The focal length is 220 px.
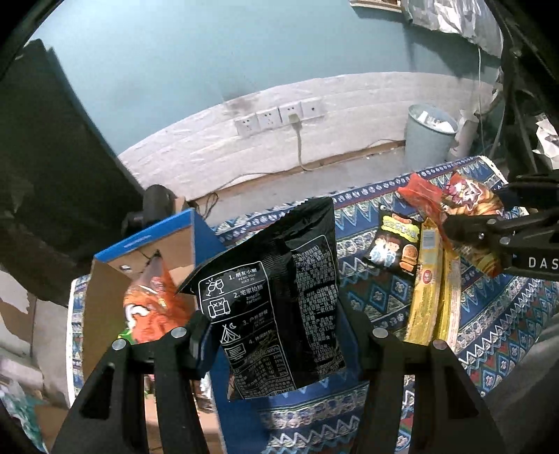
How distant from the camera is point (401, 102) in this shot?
707 millimetres

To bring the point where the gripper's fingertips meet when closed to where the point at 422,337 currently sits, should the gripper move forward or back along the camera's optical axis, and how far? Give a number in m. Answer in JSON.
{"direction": "forward", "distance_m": 0.057}

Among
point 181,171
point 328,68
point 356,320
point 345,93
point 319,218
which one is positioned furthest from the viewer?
point 181,171

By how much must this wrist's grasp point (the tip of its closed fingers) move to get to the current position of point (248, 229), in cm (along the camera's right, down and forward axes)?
(-4.7, -4.4, 20.8)

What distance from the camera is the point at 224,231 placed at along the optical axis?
0.360 m

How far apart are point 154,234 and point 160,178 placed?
2.251 feet

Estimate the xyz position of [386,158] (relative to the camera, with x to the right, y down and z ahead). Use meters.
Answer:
(0.520, -0.369, 0.897)

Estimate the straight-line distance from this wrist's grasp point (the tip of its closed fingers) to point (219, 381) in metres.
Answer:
0.119

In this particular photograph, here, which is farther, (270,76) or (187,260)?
(270,76)

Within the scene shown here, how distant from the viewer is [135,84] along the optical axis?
466 mm

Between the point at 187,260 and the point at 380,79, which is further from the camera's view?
the point at 380,79

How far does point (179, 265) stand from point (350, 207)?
30.5cm

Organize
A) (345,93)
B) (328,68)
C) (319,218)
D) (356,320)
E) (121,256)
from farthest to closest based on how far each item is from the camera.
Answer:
(345,93), (328,68), (121,256), (319,218), (356,320)

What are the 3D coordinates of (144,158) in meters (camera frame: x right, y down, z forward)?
(-0.546, -0.313, 0.712)

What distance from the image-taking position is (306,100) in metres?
0.683

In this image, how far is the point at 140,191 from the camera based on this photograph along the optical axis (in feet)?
2.639

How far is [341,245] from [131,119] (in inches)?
31.80

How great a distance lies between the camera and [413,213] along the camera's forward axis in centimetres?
31.5

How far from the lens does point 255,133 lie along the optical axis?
30.09 inches

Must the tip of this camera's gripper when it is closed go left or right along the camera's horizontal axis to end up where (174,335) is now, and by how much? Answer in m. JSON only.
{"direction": "left", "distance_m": 0.042}

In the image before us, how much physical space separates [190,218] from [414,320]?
1.012 ft

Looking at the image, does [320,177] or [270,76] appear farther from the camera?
[320,177]

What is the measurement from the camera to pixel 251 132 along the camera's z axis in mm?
756

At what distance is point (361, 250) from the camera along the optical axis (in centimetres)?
30.2

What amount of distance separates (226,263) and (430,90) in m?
1.151

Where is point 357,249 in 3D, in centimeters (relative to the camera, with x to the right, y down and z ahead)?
(11.7, 2.1, 30.4)
